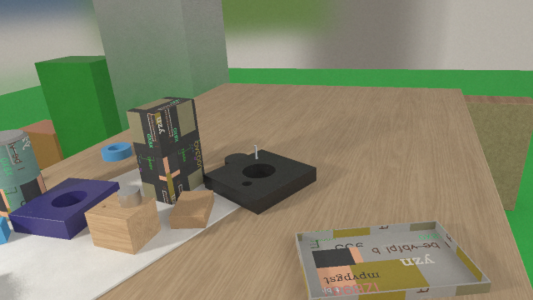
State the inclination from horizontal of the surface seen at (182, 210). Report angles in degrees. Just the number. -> 0
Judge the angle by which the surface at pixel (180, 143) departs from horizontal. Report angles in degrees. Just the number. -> 90
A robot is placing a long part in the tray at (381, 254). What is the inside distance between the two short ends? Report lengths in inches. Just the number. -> 7
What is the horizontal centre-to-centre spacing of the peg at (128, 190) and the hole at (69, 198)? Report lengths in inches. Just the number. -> 5
